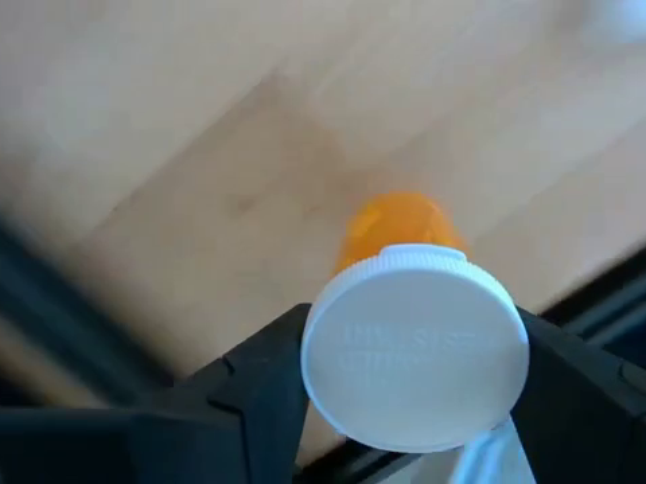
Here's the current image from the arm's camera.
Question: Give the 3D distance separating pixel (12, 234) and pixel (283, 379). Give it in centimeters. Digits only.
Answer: 13.3

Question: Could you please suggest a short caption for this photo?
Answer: Gripper holding a capped bottle

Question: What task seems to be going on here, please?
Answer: Picking up or moving a pill bottle

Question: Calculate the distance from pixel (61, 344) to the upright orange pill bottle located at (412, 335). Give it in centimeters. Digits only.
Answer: 13.3

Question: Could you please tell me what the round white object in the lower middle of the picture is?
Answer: A bottle cap

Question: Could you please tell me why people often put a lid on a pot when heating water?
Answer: A lid keeps heat in, so the water boils sooner.

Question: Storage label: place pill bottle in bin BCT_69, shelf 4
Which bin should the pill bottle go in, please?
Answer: BCT_69

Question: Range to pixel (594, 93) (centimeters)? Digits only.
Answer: 16.1

